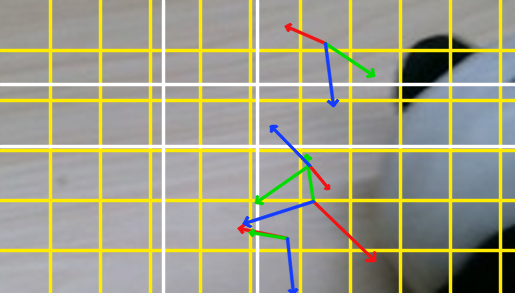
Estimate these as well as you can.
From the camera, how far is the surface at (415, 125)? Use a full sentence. The surface at (415, 125) has a depth from the camera of 21.8 centimetres.
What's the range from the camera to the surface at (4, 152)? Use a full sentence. From the look of it, the surface at (4, 152) is 27.4 centimetres from the camera.
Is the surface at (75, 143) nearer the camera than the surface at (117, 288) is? nope
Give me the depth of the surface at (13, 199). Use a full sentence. The distance from the camera to the surface at (13, 199) is 26.0 centimetres.
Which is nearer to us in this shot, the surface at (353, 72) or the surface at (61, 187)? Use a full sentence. Measured from the camera, the closer of the surface at (353, 72) and the surface at (61, 187) is the surface at (61, 187).
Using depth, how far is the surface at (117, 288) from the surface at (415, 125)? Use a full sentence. Going straight from the surface at (117, 288) to the surface at (415, 125) covers 12.5 centimetres.
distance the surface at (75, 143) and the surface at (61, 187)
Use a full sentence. A straight line from the surface at (75, 143) to the surface at (61, 187) would be 2.4 centimetres long.
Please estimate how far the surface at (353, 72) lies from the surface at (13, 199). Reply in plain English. Straight-line distance, the surface at (353, 72) to the surface at (13, 199): 17.2 centimetres.
